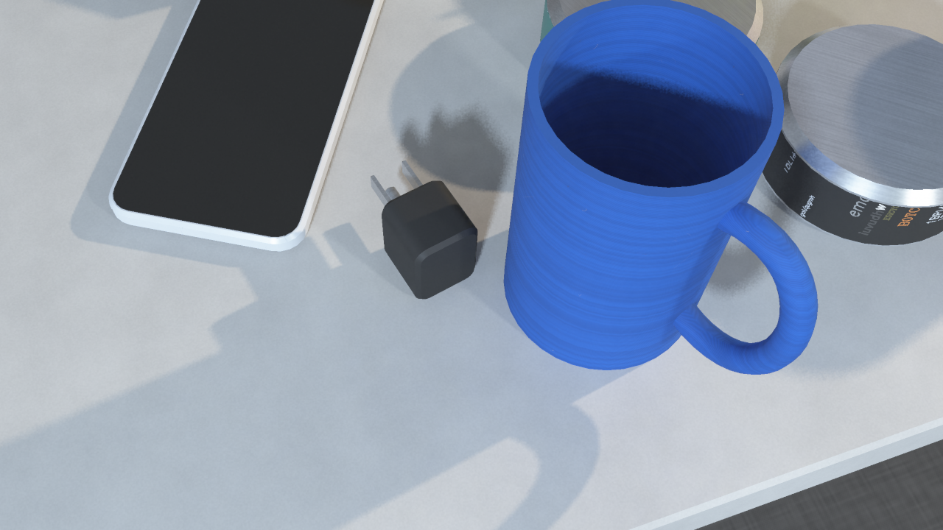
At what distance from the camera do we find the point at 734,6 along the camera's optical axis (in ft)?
1.25

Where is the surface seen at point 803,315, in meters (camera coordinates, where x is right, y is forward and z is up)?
(0.090, 0.267, -0.014)

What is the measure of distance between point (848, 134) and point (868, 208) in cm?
2.8

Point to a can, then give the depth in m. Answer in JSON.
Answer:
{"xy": [863, 135], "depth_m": 0.352}

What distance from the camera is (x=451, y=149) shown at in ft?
1.27

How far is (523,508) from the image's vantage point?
1.038 feet

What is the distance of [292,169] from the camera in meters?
0.37

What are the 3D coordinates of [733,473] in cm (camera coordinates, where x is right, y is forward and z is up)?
(8.6, 32.4, -6.8)

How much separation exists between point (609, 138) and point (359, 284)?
10.2 centimetres

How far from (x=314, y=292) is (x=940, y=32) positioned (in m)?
0.29

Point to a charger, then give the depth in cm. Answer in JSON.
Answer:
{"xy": [426, 235], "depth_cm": 32.8}

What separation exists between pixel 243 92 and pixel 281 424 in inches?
5.39

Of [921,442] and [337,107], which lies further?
[337,107]

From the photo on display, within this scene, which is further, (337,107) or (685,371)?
(337,107)

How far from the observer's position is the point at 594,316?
309 mm

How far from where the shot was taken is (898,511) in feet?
3.15

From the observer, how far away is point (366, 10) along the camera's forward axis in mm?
411

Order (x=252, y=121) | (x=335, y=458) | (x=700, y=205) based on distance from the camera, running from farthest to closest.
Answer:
(x=252, y=121), (x=335, y=458), (x=700, y=205)

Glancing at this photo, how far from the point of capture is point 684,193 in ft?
0.82
